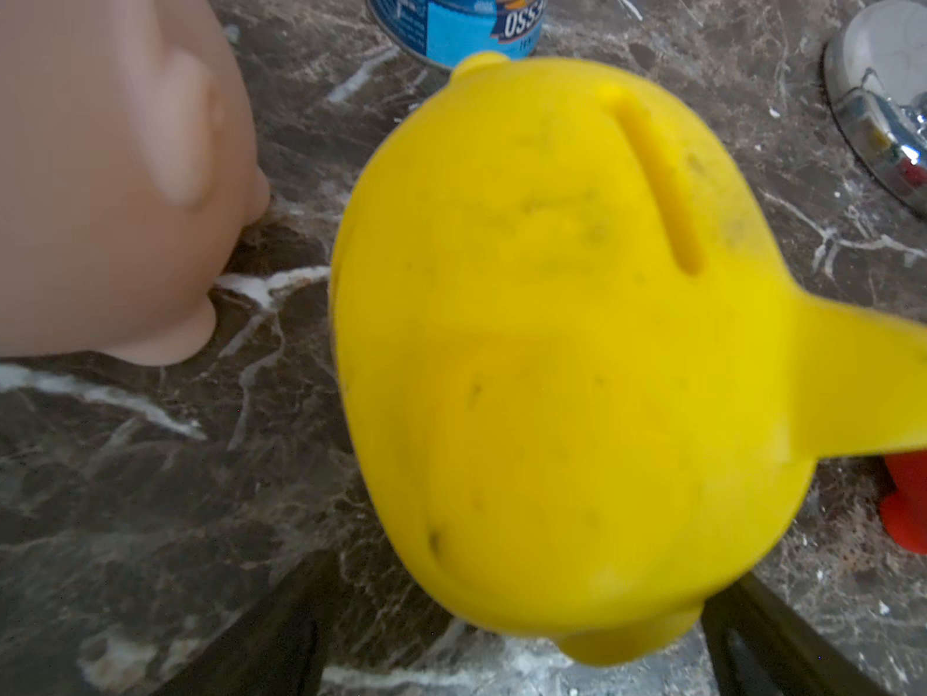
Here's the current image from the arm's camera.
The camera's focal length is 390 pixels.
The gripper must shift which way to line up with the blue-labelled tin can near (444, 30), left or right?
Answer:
I'm going with left.
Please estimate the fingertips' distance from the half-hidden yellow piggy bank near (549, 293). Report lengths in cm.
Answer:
Around 7.0 centimeters, I'd say.
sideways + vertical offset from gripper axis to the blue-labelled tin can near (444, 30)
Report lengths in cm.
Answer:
Go 2.9 centimeters to the left and 12.5 centimeters up.
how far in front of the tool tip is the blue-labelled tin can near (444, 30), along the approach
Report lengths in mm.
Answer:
136 millimeters from the fingertips.
